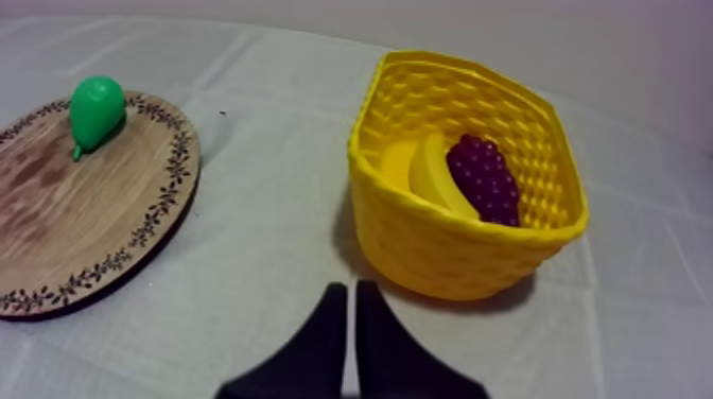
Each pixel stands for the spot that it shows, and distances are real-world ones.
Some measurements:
The spot at (x=200, y=220) and the spot at (x=577, y=41) are 59.8 centimetres apart.
From the lens, the spot at (x=572, y=158) is about 31.3 centimetres away.
The distance between the lens and the spot at (x=46, y=259) is 26.4 centimetres.
The spot at (x=432, y=32) lies at a distance from the spot at (x=209, y=312) of about 51.4 centimetres.
As the crow flies, the spot at (x=572, y=158) to the spot at (x=109, y=38) is 66.9 centimetres.
The image puts the spot at (x=200, y=220) at a depth of 32.9 centimetres.
The spot at (x=577, y=41) appears at a camera distance of 56.5 centimetres.
From the lens, the spot at (x=432, y=32) is about 59.4 centimetres away.
